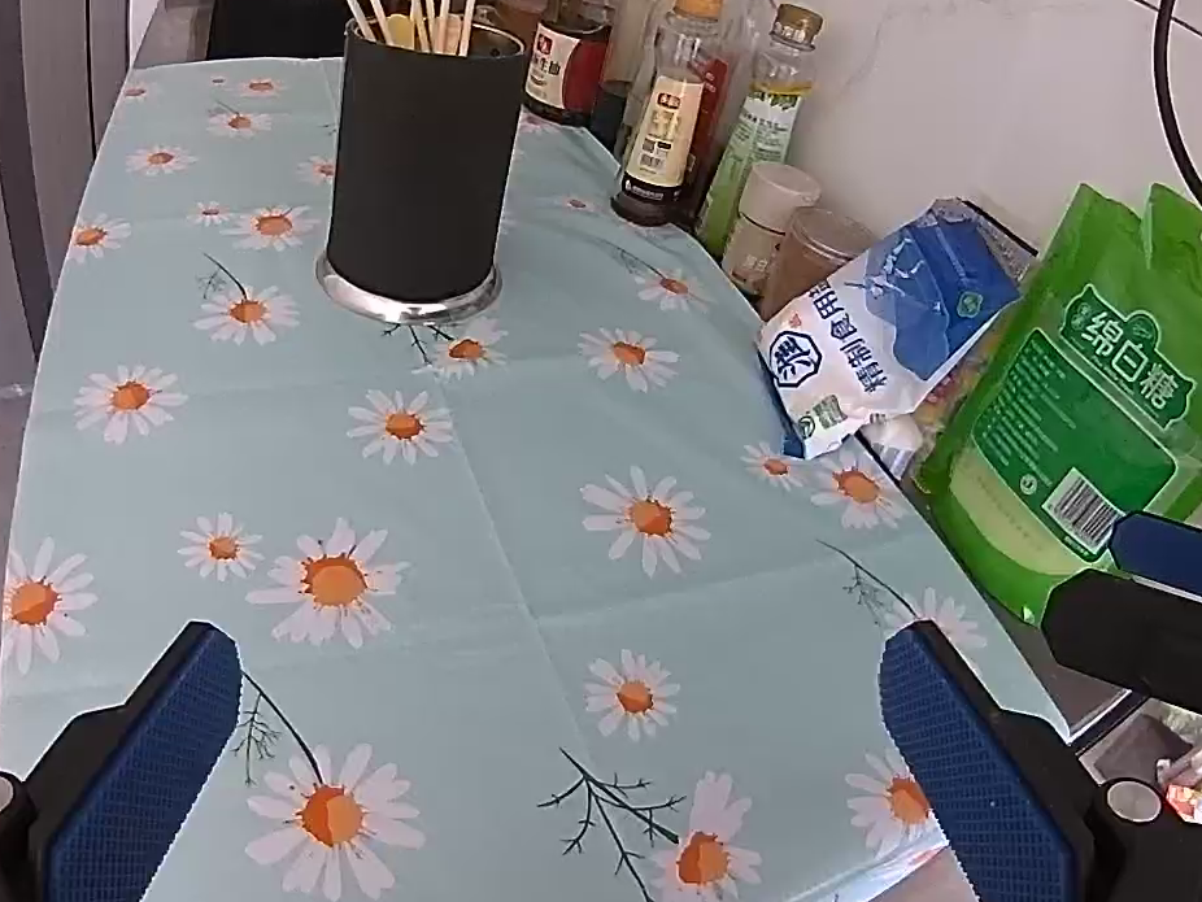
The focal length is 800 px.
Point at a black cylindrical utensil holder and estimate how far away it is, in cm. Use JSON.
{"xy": [423, 162], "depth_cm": 41.9}
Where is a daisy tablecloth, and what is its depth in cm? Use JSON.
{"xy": [434, 530], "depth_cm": 36.0}
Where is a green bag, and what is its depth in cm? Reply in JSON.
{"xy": [1122, 387], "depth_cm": 33.4}
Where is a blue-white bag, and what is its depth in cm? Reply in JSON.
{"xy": [901, 335], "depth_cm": 44.6}
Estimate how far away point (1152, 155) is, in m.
0.327
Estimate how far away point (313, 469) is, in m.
0.373
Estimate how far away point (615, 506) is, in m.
0.394
